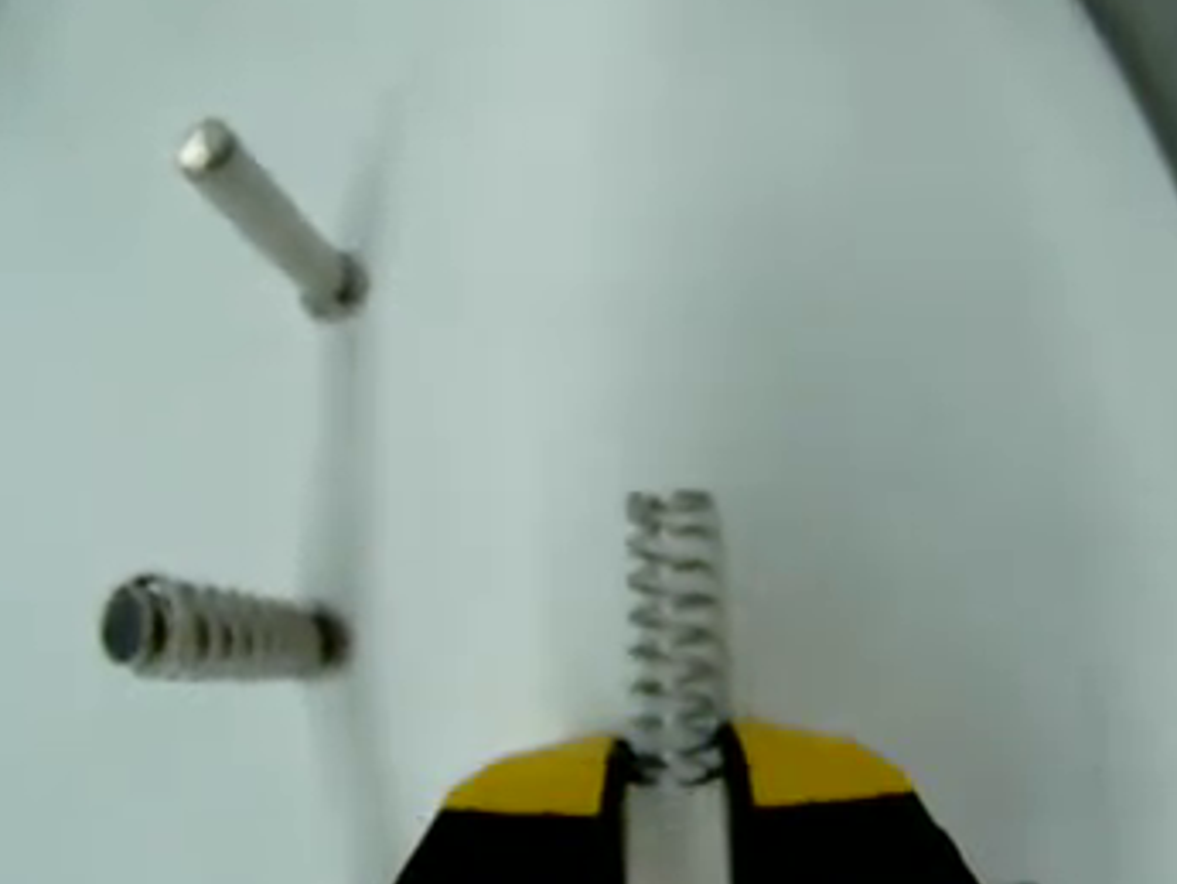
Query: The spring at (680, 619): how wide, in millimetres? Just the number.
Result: 16
